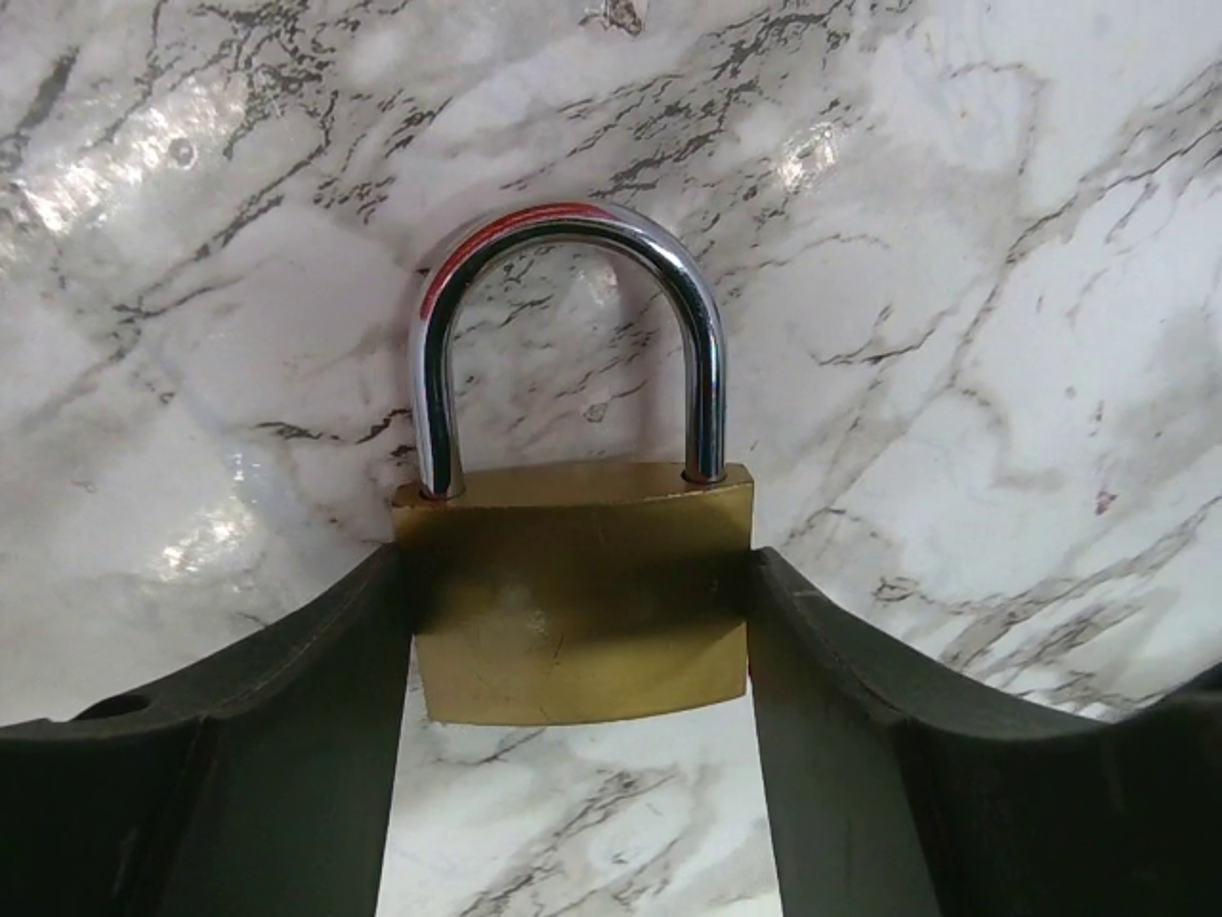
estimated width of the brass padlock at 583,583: 5 centimetres
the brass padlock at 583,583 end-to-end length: 10 centimetres
